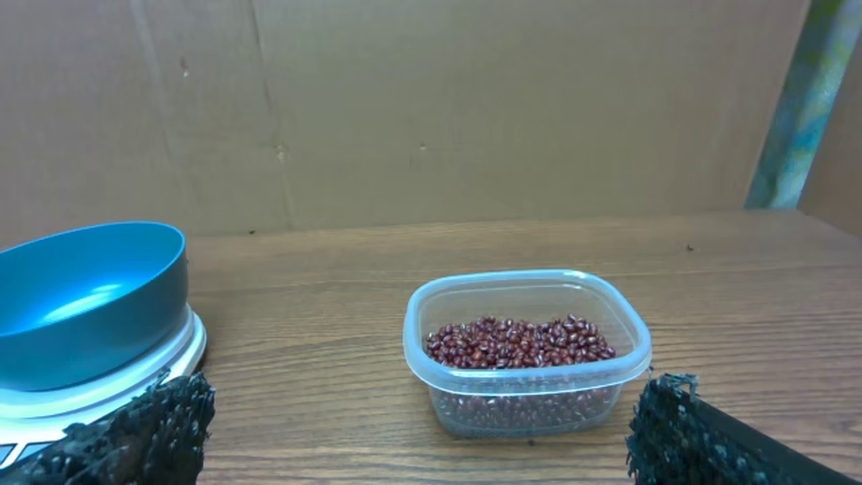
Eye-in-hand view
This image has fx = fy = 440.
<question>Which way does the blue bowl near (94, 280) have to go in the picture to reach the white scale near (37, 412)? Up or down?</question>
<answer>down</answer>
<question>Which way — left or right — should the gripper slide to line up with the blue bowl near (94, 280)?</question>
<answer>left</answer>
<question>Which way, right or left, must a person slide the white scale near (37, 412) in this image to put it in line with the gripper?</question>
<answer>right</answer>
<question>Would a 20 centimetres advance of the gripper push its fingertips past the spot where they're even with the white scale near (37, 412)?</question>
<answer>yes</answer>
